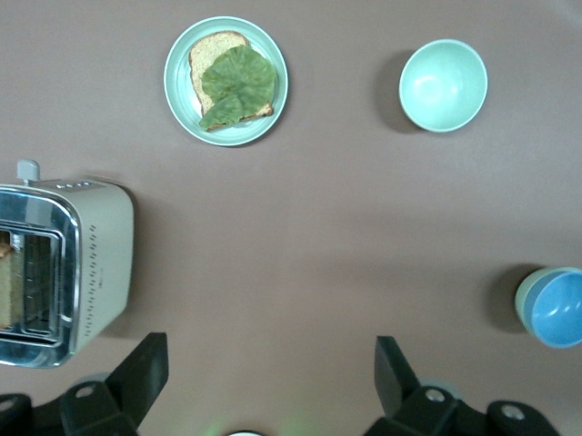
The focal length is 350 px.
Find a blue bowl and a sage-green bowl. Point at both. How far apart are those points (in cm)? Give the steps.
Blue bowl: at (556, 307), depth ≈ 62.4 cm
Sage-green bowl: at (523, 300), depth ≈ 61.1 cm
Difference across the image ≈ 7.1 cm
Depth difference = 62.4 - 61.1 = 1.3 cm
Distance = √(difference across the image² + depth difference²) = √(7.1² + 1.3²) = 7.2 cm
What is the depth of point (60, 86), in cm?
58.7
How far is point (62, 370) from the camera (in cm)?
67.9
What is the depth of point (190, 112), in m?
0.585
